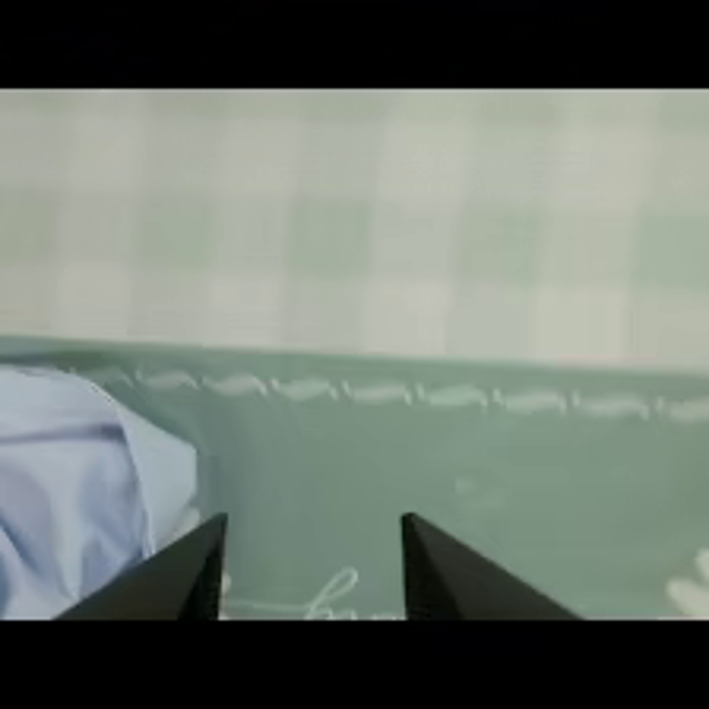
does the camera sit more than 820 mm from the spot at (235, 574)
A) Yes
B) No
B) No
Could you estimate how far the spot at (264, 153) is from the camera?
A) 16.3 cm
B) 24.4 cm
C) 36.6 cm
C) 36.6 cm
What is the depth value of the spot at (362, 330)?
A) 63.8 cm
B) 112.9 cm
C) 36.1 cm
C) 36.1 cm
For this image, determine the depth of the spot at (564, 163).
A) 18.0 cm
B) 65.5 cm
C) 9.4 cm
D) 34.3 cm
D) 34.3 cm
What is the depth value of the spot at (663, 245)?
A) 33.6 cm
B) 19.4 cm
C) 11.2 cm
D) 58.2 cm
A) 33.6 cm
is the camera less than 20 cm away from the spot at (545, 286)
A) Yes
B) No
B) No
